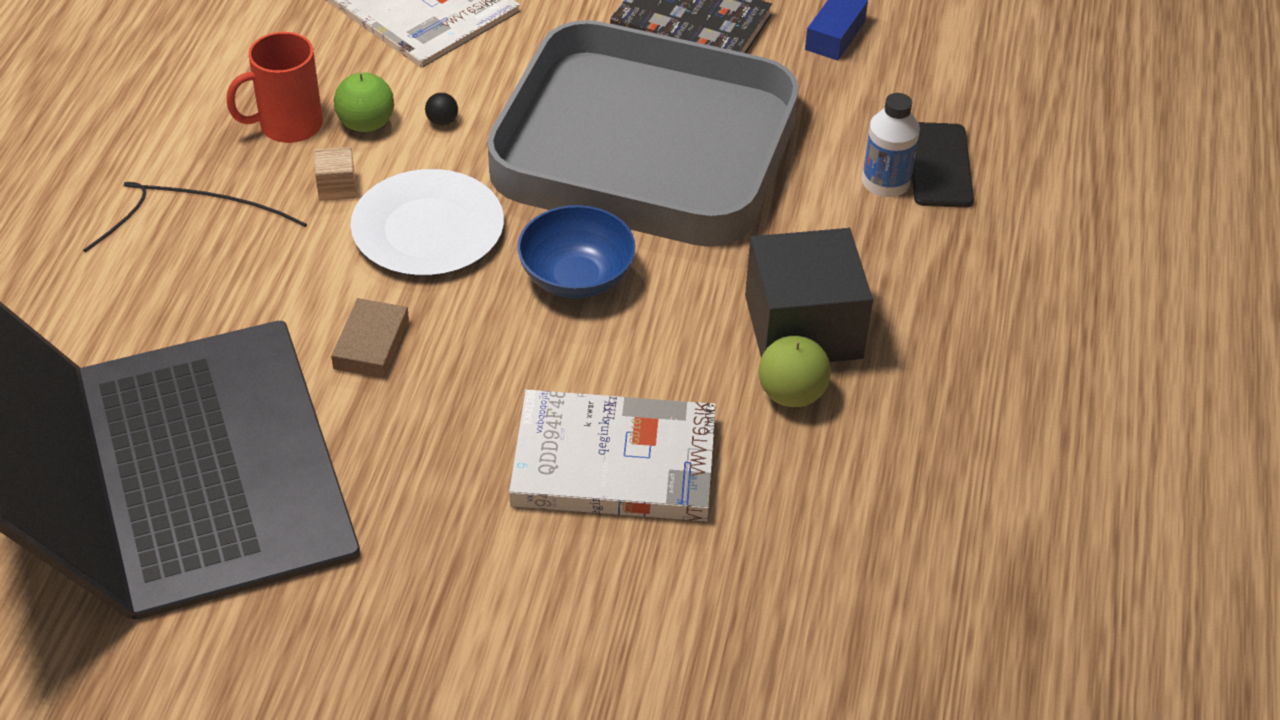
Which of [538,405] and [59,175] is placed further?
[59,175]

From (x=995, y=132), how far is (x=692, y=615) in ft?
2.61

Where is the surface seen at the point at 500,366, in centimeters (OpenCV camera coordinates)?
(-14.7, 0.7, 196.9)

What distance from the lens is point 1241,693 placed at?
5.639ft

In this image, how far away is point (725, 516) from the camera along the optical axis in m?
1.84

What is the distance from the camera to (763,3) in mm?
2367

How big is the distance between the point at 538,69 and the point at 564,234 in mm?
274

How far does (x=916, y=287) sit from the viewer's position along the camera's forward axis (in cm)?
206.1

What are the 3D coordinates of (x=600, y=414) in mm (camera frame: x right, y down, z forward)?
(-40, 55, 1898)

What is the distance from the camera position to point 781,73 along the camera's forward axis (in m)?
2.24

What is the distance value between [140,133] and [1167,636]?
4.229 ft

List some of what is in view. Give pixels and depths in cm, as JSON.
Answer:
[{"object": "tray", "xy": [645, 131], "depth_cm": 222.1}, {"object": "bowl", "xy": [576, 250], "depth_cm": 208.1}]

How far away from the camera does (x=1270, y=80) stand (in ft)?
7.60

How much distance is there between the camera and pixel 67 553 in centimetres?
167.2

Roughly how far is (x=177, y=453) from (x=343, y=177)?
40.9cm

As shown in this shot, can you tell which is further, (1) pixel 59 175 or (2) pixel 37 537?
(1) pixel 59 175

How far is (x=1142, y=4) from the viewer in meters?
2.41

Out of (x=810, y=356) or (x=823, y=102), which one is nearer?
(x=810, y=356)
